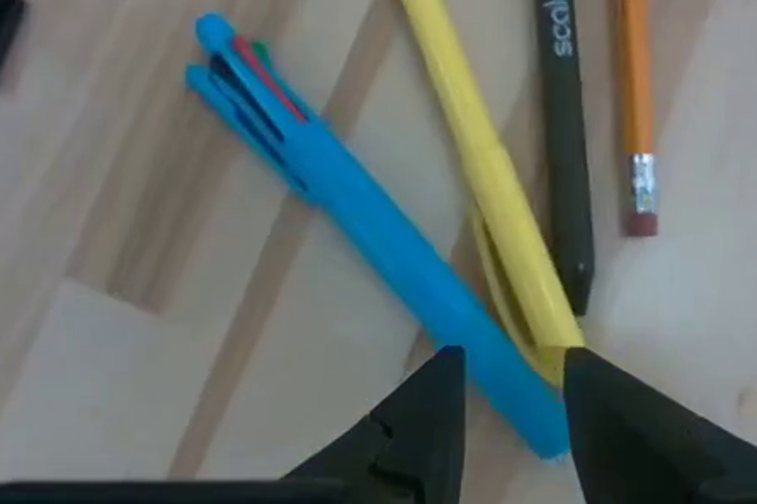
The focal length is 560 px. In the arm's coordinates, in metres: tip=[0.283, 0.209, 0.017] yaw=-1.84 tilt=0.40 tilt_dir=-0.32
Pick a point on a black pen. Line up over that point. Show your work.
Black pen: pixel (565, 104)
Spot straight below the gripper: (506, 358)
Error right in the image ≈ 0.015 m
Error up in the image ≈ 0.061 m
Image right, in the arm's axes = (cos(yaw), sin(yaw)) = (cos(-1.84), sin(-1.84)) = (-0.266, -0.964)
Image up, in the arm's axes = (-sin(yaw), cos(yaw)) = (0.964, -0.266)
Move = error right × image right + error up × image up = 0.015 × (-0.266, -0.964) + 0.061 × (0.964, -0.266) = (0.055, -0.031) m
Goal = tip + move = (0.283, 0.209) + (0.055, -0.031) = (0.338, 0.178) m
Length of the move = √(0.055² + (-0.031)²) = 0.063 m
Lined up to begin with (within 0.02 m)? 0.063 ≥ 0.02, so no
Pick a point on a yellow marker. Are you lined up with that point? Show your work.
Yellow marker: pixel (485, 159)
Spot straight below the gripper: (506, 358)
Error right in the image ≈ -0.005 m
Error up in the image ≈ 0.046 m
Image right, in the arm's axes = (cos(yaw), sin(yaw)) = (cos(-1.84), sin(-1.84)) = (-0.266, -0.964)
Image up, in the arm's axes = (-sin(yaw), cos(yaw)) = (0.964, -0.266)
Move = error right × image right + error up × image up = -0.005 × (-0.266, -0.964) + 0.046 × (0.964, -0.266) = (0.046, -0.007) m
Goal = tip + move = (0.283, 0.209) + (0.046, -0.007) = (0.329, 0.202) m
Length of the move = √(0.046² + (-0.007)²) = 0.047 m
Lined up (within 0.02 m)? 0.047 ≥ 0.02, so no
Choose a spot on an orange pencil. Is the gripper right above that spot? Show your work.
Orange pencil: pixel (637, 99)
Spot straight below the gripper: (506, 358)
Error right in the image ≈ 0.033 m
Error up in the image ≈ 0.063 m
Image right, in the arm's axes = (cos(yaw), sin(yaw)) = (cos(-1.84), sin(-1.84)) = (-0.266, -0.964)
Image up, in the arm's axes = (-sin(yaw), cos(yaw)) = (0.964, -0.266)
Move = error right × image right + error up × image up = 0.033 × (-0.266, -0.964) + 0.063 × (0.964, -0.266) = (0.052, -0.049) m
Goal = tip + move = (0.283, 0.209) + (0.052, -0.049) = (0.335, 0.160) m
Length of the move = √(0.052² + (-0.049)²) = 0.071 m
Lined up (within 0.02 m)? 0.071 ≥ 0.02, so no
